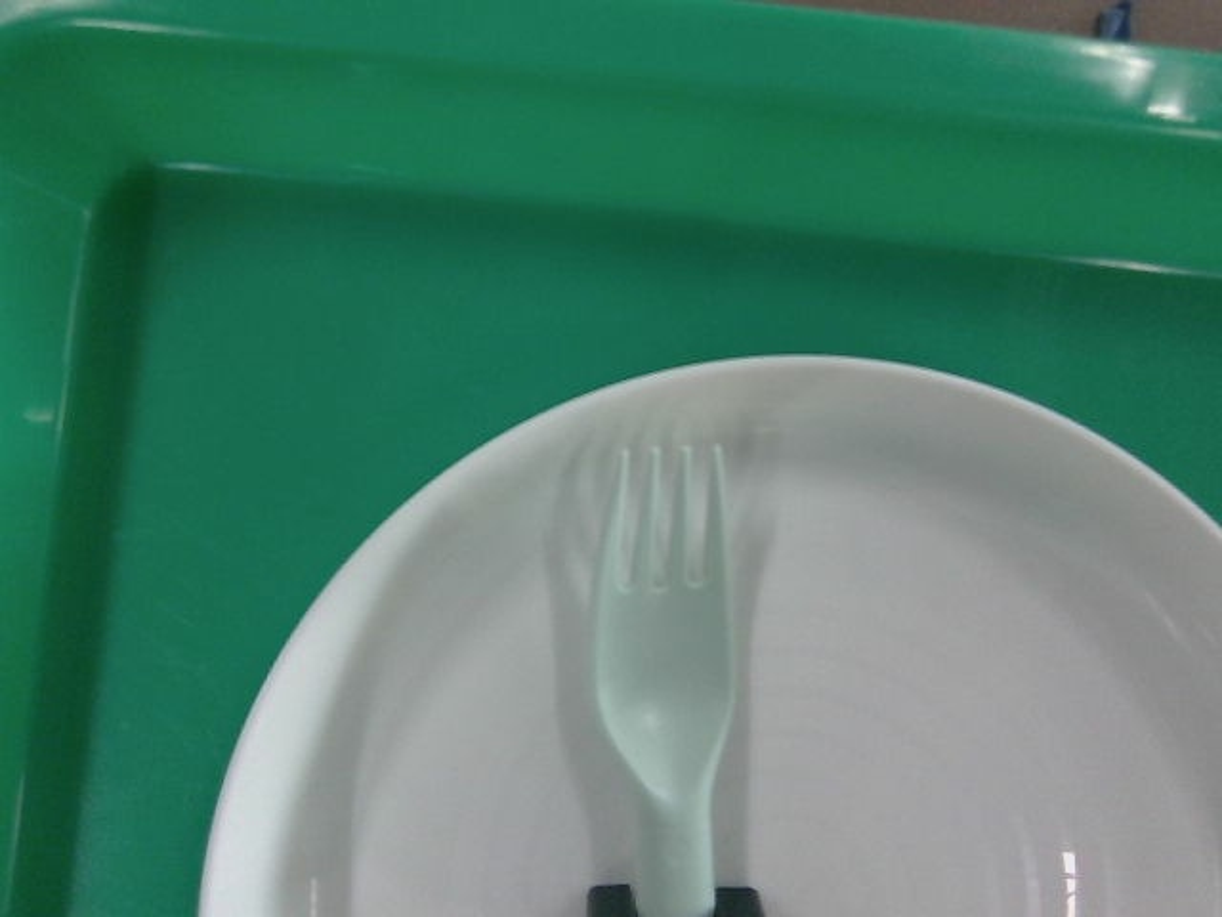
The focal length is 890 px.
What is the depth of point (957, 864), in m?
0.164
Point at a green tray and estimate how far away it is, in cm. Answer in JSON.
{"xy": [319, 239], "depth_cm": 17.7}
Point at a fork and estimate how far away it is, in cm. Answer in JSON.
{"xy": [663, 629], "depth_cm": 16.6}
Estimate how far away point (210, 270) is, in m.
0.177
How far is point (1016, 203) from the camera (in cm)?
16.1
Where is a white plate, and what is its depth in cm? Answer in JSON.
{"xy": [978, 734], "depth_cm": 16.6}
